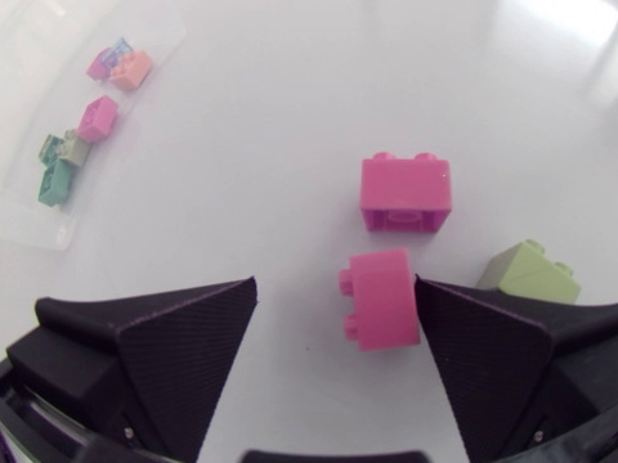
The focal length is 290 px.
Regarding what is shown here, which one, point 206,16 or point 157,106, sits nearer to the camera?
point 157,106

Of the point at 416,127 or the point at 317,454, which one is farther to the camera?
the point at 416,127

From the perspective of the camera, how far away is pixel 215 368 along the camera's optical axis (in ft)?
0.249

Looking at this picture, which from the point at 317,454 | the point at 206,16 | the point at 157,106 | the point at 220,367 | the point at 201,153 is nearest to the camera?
the point at 220,367

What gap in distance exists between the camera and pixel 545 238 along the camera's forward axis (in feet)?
0.333

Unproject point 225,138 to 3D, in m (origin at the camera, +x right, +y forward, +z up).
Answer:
(-0.049, 0.160, 0.054)

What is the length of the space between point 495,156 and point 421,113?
0.043 meters

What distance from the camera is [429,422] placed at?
0.097 metres

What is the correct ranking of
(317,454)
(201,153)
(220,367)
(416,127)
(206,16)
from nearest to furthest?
1. (220,367)
2. (317,454)
3. (416,127)
4. (201,153)
5. (206,16)

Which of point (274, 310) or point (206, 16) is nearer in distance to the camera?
point (274, 310)

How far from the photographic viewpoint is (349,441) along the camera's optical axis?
0.341ft

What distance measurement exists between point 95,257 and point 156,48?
0.208 m

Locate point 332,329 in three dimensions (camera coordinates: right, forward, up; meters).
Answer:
(0.010, 0.119, -0.042)

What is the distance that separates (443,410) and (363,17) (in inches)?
9.31

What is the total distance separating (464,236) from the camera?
11.3cm

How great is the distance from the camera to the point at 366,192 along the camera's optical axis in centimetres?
9.8

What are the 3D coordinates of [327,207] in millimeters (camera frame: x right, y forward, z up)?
(9, 133, 11)

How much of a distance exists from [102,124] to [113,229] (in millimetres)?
93

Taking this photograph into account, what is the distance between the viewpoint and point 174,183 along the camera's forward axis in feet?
0.533

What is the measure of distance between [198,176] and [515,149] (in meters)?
0.172

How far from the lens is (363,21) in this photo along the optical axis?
160mm

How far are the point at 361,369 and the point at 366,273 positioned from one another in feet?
0.162

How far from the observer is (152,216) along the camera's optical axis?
0.529 ft
